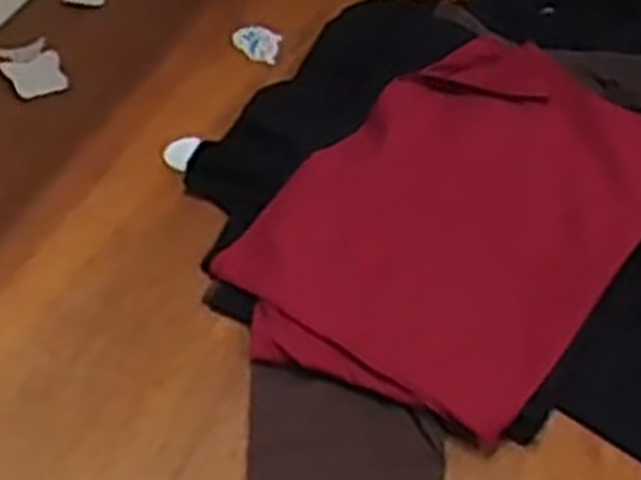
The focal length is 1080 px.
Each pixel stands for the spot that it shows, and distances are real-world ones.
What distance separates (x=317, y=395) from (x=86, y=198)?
0.354 meters

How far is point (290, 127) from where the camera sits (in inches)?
45.02

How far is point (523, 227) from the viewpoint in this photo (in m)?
1.107

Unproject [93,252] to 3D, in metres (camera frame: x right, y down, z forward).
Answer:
(-0.233, 0.013, 1.114)

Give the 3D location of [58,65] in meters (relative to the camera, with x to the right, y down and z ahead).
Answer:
(-0.317, -0.211, 1.318)

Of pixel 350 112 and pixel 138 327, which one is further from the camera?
pixel 350 112

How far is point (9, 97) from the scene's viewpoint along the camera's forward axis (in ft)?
4.167

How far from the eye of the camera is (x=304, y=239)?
3.394ft

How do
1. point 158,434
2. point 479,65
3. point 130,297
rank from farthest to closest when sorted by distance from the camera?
point 479,65, point 130,297, point 158,434

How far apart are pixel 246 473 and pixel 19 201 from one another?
410 mm

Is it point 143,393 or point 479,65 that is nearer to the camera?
point 143,393

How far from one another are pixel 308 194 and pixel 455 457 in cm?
30.1

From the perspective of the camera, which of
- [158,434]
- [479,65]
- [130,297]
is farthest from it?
[479,65]

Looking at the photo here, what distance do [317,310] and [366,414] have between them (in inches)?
4.20

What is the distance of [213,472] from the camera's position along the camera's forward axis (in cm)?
94.2

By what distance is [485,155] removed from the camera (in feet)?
3.783

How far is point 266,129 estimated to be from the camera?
1.152 m

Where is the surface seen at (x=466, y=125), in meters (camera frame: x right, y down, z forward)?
(0.162, -0.127, 1.184)

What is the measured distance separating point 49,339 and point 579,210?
55.7cm

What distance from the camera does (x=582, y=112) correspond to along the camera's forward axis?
1225 millimetres

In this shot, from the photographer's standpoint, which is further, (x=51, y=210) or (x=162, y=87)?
(x=162, y=87)

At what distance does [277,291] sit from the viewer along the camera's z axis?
1.026m

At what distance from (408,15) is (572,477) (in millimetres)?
649
